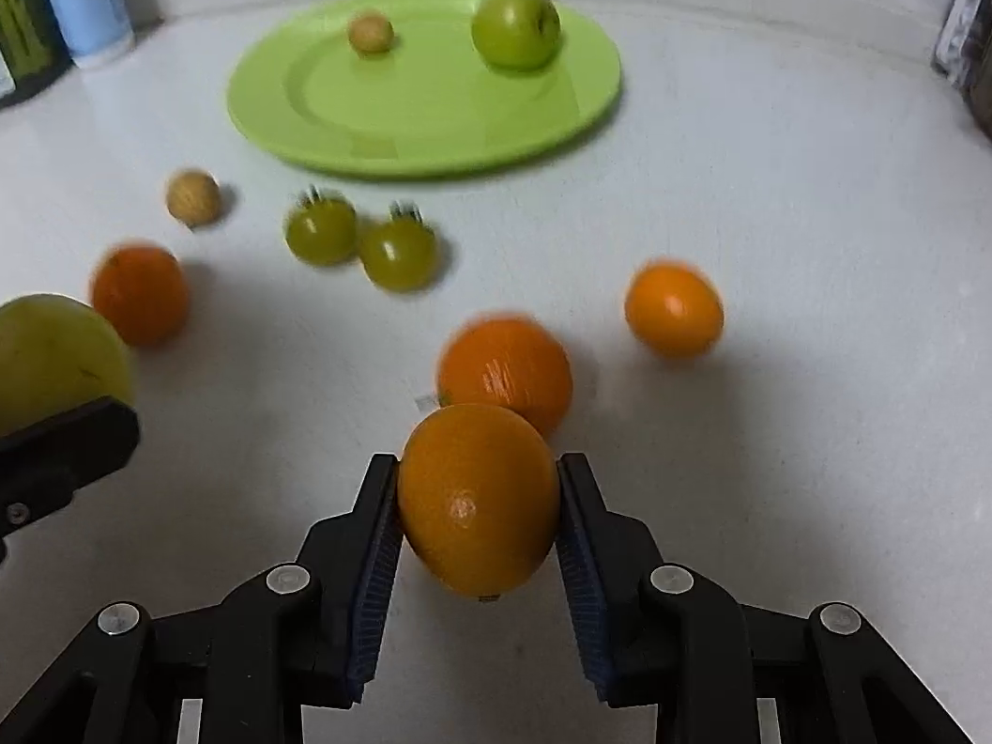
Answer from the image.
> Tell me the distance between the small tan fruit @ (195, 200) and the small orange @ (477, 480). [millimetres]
199
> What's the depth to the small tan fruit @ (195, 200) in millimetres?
231
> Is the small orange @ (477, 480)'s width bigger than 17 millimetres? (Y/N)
Y
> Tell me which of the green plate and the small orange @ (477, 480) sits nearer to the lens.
small orange
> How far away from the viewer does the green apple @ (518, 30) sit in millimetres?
282
